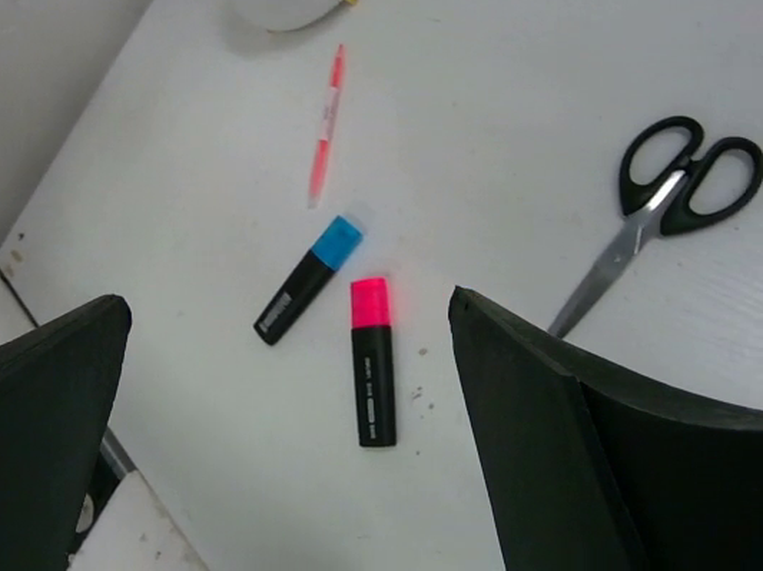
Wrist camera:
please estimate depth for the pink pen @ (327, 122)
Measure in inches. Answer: 17.9 in
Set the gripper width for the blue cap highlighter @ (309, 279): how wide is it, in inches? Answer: 1.0 in
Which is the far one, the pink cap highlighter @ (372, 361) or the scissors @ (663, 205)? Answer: the pink cap highlighter
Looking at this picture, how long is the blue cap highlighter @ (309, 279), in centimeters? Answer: 10.6 cm
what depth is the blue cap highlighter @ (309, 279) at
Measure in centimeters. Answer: 39.8 cm
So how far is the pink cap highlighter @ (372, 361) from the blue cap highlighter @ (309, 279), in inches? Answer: 3.0 in
